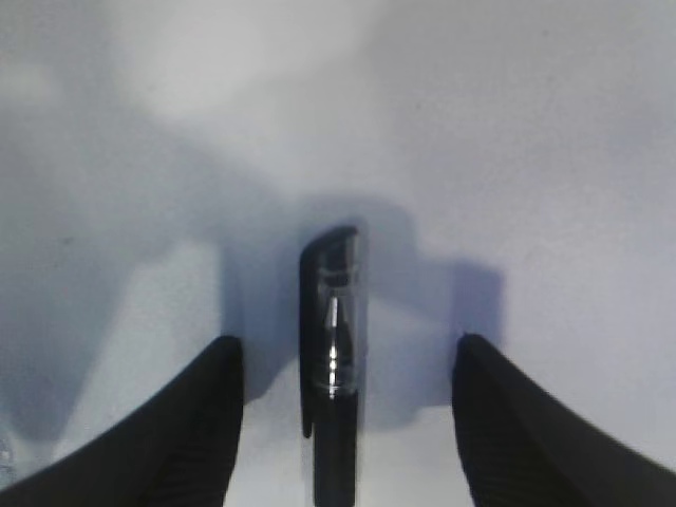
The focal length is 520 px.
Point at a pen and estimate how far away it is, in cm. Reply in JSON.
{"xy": [330, 263], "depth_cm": 10.5}
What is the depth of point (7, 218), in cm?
10.6
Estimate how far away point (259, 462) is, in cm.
12.4
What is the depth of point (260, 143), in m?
0.10
